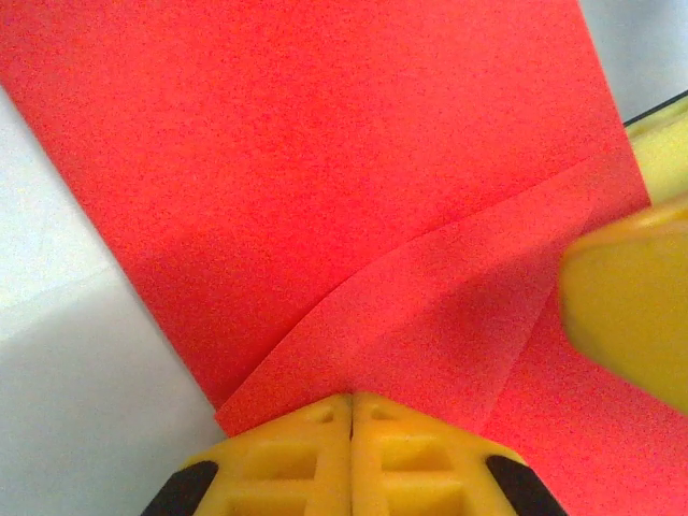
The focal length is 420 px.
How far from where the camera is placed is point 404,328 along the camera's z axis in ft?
0.31

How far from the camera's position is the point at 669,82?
0.415 ft

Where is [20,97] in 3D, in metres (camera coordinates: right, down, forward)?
(-0.044, -0.022, 0.057)

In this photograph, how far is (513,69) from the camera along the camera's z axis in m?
0.10

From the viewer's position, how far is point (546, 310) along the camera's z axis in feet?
0.34

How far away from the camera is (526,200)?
0.10m

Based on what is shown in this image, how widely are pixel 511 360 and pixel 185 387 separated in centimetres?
7.6

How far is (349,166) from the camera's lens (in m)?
0.08

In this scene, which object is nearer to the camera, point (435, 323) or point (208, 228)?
point (208, 228)

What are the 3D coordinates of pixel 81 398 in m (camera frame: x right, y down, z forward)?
(-0.042, 0.023, 0.067)

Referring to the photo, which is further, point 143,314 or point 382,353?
point 382,353

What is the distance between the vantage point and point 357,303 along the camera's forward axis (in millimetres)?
89

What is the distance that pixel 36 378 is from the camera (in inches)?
2.50

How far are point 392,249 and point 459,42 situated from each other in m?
0.05

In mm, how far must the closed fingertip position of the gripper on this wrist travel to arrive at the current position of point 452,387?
26

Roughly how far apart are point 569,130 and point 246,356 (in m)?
0.09

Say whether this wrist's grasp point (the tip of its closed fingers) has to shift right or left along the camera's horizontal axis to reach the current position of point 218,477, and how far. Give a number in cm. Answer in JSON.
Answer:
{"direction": "left", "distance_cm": 2.0}

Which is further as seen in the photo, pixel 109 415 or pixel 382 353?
pixel 382 353

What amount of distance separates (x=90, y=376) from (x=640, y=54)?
0.504ft

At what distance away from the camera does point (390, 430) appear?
2.86 inches

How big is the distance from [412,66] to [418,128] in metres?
0.01

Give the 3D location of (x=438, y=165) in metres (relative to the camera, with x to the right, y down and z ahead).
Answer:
(0.020, -0.020, 0.092)

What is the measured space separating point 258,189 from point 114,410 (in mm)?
45

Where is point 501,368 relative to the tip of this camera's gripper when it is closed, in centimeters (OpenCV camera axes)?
(3.7, -0.8, 1.0)
